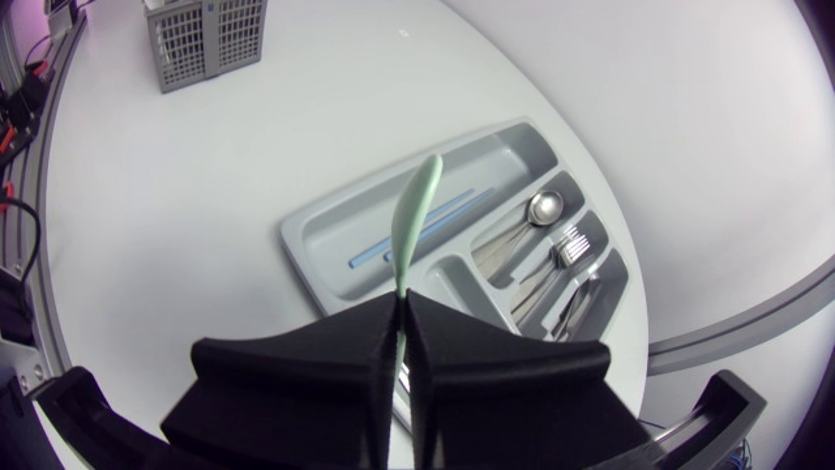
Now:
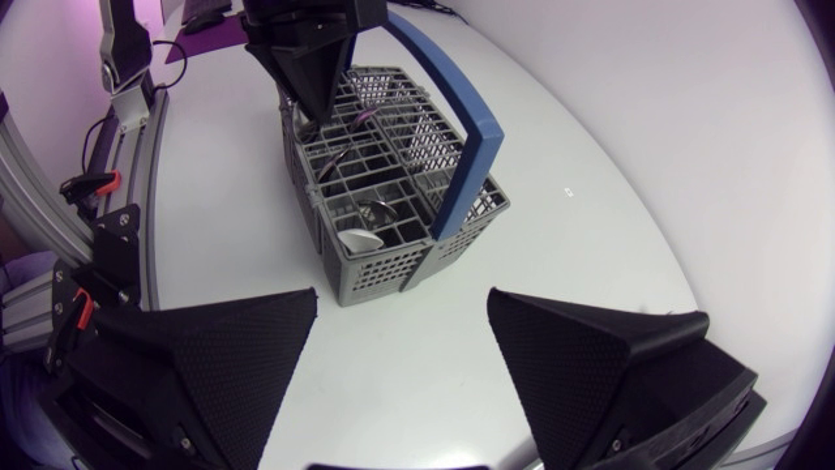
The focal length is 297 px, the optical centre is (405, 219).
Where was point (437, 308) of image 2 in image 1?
[234, 89]
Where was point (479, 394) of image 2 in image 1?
[257, 149]
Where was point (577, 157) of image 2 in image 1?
[426, 18]
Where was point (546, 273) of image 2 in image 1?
[354, 73]
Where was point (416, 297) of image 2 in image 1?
[220, 83]
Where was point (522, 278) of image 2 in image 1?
[325, 74]
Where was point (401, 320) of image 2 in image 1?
[202, 98]
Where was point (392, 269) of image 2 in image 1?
[184, 35]
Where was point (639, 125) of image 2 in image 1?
out of view
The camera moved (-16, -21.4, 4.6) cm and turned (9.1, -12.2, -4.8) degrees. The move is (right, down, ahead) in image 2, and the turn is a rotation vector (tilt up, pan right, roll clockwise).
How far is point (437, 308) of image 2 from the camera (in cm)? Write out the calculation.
In image 1: (234, 89)
Lens distortion: too large to triangulate
Depth by eye ≈ 30.3 cm
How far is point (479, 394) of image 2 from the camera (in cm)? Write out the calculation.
In image 1: (257, 149)
Lens distortion: too large to triangulate
Depth by eye ≈ 25.8 cm
